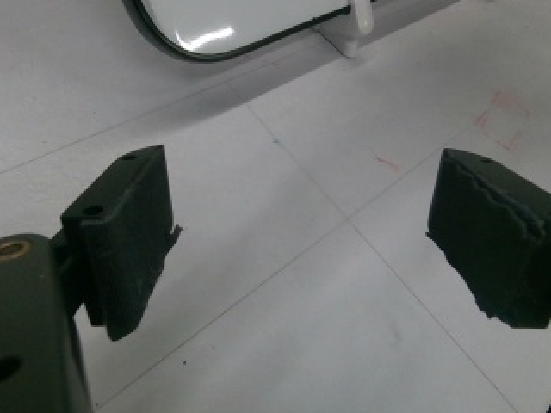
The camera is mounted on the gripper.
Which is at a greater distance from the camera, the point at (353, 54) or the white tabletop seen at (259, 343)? Comparing how far the point at (353, 54) and the white tabletop seen at (259, 343) are from the camera, the farther is the point at (353, 54).
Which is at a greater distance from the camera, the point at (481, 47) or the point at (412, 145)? Comparing how far the point at (481, 47) and the point at (412, 145) are from the camera, the farther is the point at (481, 47).
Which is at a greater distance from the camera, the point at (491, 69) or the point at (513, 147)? Comparing how far the point at (491, 69) and the point at (513, 147) are from the camera, the farther is the point at (491, 69).
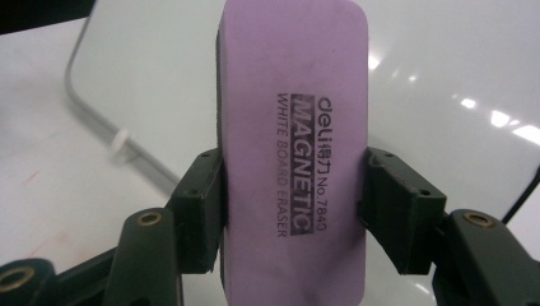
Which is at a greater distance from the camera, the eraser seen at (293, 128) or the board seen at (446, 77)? Comparing how far the eraser seen at (293, 128) and the board seen at (446, 77) are from the camera, the farther is the board.
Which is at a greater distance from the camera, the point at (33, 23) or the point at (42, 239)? Comparing how far the point at (33, 23) and the point at (42, 239) are from the camera, the farther is the point at (33, 23).
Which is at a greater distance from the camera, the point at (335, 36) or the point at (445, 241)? Comparing how far the point at (335, 36) and the point at (445, 241) are from the camera, the farther is the point at (335, 36).
